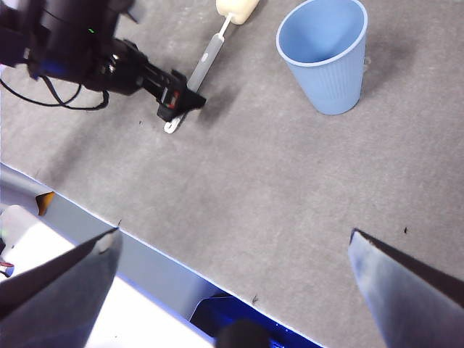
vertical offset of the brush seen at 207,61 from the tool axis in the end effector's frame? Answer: up: 5.1 cm
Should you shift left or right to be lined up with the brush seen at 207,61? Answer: left
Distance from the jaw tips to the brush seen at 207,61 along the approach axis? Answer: around 39.2 cm
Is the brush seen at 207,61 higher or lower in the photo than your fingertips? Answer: higher
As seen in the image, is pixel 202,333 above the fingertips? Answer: no
